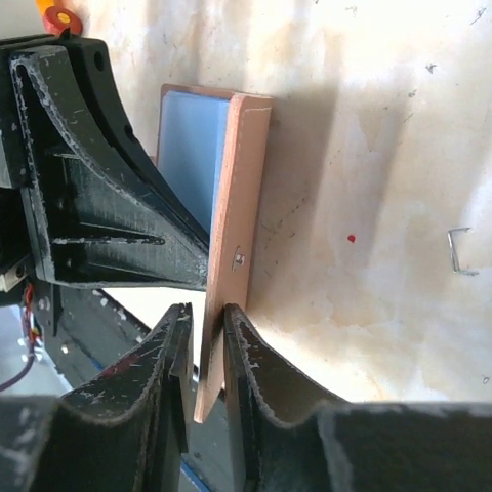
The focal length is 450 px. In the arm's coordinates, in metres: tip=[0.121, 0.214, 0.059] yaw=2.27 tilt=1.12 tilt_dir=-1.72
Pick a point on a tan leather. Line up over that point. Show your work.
Tan leather: at (231, 251)
Going straight down, the gripper lands at: (310, 290)
Gap right in the image ≈ -0.003 m
Gap up in the image ≈ 0.018 m
Image right, in the arm's axes = (cos(yaw), sin(yaw)) = (cos(2.27), sin(2.27)) = (-0.644, 0.765)
Image up, in the arm's axes = (-sin(yaw), cos(yaw)) = (-0.765, -0.644)
Move = gap right · image right + gap up · image up = -0.003 · (-0.644, 0.765) + 0.018 · (-0.765, -0.644) = (-0.012, -0.014) m
New position = tip + move = (0.121, 0.214) + (-0.012, -0.014) = (0.109, 0.200) m
Distance to move = √((-0.012)² + (-0.014)²) = 0.018 m
Already lined up (within 0.02 m)? 0.018 < 0.02, so yes
